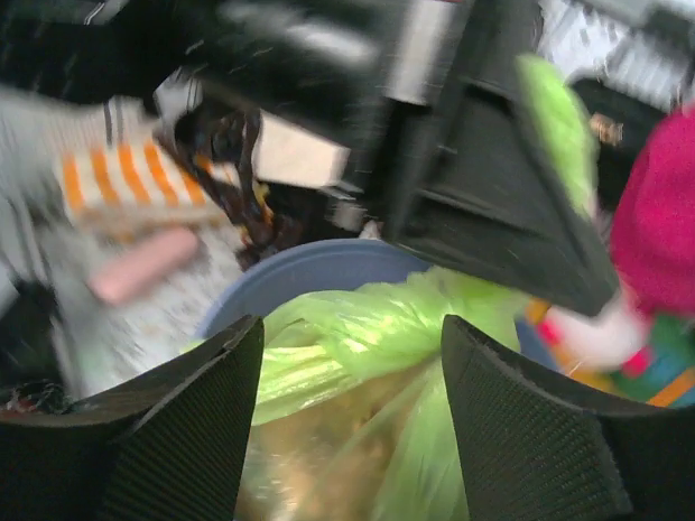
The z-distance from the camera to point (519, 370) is 9.1 cm.
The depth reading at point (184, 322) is 58.5 cm.
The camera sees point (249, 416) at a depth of 12.9 cm.
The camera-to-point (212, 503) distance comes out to 9.6 cm.
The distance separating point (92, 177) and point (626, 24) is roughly 78.3 cm.
